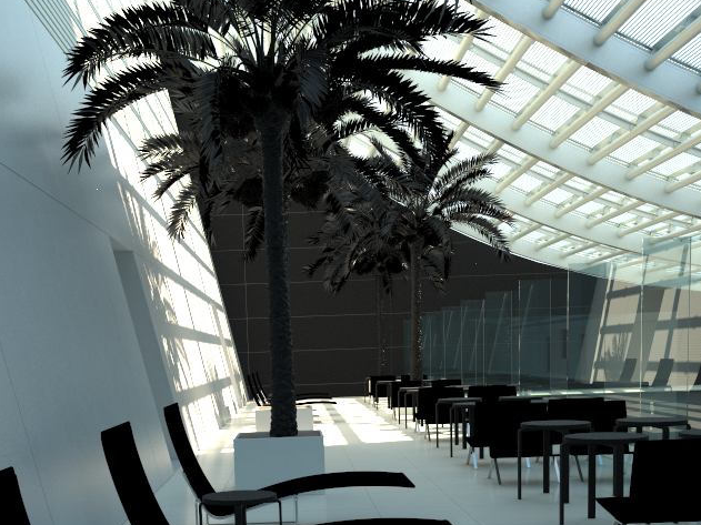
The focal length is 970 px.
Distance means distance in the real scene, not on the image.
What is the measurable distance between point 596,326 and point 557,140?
33.7 ft

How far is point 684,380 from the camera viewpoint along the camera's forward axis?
10765 mm

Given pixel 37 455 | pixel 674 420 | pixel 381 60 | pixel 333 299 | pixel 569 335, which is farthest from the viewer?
pixel 333 299

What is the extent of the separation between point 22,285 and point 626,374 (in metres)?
8.01

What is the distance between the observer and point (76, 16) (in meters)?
16.1

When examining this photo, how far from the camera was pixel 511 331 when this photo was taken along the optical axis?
760 inches

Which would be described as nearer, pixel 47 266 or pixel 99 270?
pixel 47 266

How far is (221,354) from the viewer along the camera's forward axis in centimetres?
2758

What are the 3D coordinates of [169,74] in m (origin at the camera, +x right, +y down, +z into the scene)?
(-1.95, -1.96, 10.99)

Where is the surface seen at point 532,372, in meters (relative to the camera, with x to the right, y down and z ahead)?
(3.03, 1.83, 16.39)

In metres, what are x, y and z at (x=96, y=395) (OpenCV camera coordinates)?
(-2.48, 1.26, 9.28)

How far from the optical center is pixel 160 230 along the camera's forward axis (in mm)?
20016

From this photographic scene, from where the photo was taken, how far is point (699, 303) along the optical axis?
10.6m

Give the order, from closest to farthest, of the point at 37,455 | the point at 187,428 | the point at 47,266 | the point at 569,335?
the point at 37,455, the point at 47,266, the point at 569,335, the point at 187,428

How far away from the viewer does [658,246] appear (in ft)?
35.7

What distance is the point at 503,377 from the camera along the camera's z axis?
19199 mm

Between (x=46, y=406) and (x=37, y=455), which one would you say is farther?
(x=46, y=406)

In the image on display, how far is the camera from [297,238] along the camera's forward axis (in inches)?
1419

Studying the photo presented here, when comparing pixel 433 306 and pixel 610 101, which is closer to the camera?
pixel 610 101

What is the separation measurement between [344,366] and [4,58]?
26.8 metres

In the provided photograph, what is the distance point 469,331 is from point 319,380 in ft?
46.8

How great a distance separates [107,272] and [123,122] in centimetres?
733

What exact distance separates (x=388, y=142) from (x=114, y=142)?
1422 cm
